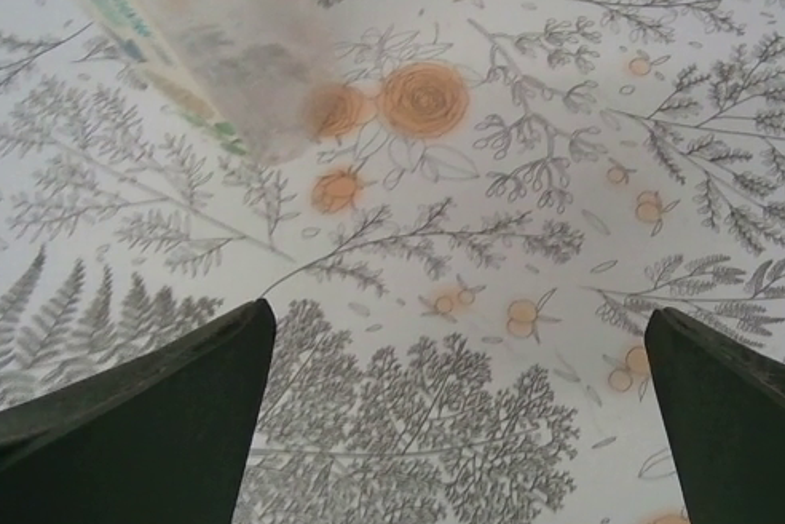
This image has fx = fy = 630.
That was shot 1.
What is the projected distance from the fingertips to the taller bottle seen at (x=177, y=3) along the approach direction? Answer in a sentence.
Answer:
The remaining forward travel before the fingers are even with the taller bottle seen at (x=177, y=3) is 8.4 centimetres.
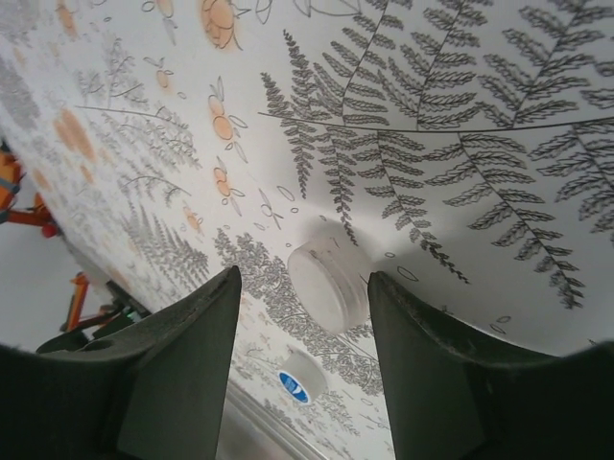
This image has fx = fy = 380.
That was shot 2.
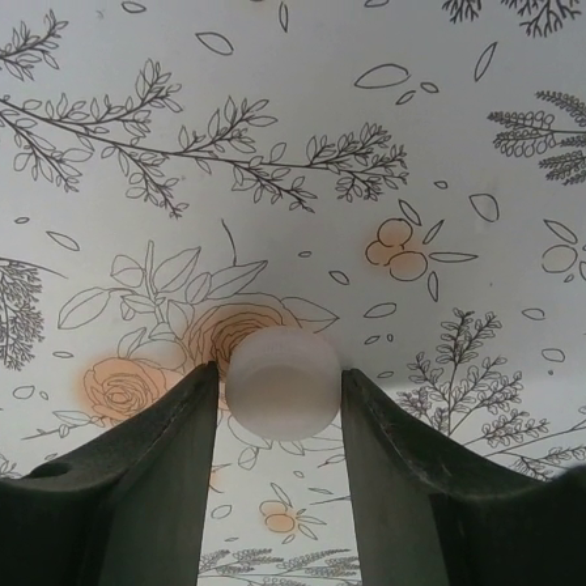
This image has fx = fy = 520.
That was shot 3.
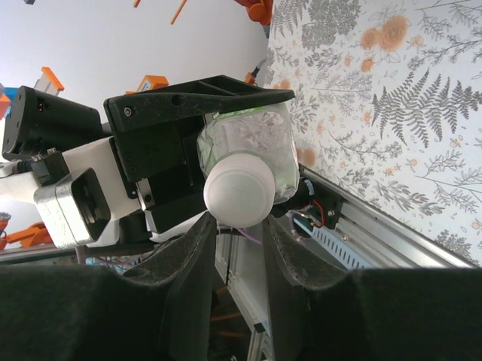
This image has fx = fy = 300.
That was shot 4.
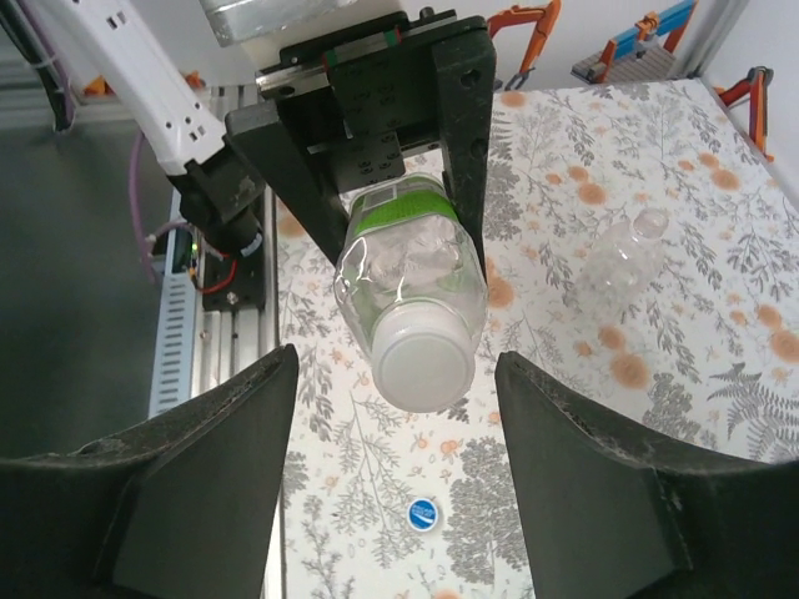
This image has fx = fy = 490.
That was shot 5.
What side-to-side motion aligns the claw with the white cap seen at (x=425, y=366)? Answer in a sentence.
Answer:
To line the gripper up with the white cap seen at (x=425, y=366), it needs to move 0.9 centimetres to the right.
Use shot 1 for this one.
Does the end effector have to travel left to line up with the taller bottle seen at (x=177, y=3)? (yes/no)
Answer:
Yes.
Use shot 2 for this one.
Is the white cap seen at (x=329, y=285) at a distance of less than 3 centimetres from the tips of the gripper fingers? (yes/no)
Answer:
Yes.
